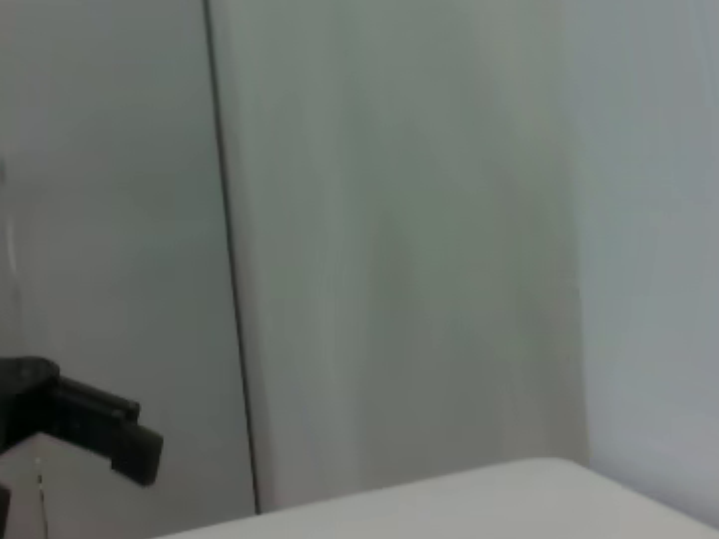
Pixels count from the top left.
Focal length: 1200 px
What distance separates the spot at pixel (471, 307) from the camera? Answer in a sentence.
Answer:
From the lens, the spot at pixel (471, 307) is about 1.25 m away.
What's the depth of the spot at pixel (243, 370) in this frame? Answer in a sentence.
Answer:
From the viewpoint of this photo, the spot at pixel (243, 370) is 2.11 m away.
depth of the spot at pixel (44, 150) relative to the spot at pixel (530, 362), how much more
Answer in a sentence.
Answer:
The additional distance from the camera to the spot at pixel (44, 150), beyond the spot at pixel (530, 362), is 0.79 m.
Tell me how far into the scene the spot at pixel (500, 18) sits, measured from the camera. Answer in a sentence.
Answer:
As far as I can tell, the spot at pixel (500, 18) is 1.09 m from the camera.
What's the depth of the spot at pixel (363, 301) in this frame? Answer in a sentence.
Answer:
Looking through the camera, the spot at pixel (363, 301) is about 1.52 m away.
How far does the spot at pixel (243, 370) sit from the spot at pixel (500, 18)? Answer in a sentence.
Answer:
The estimated distance from the spot at pixel (243, 370) to the spot at pixel (500, 18) is 1.14 m.
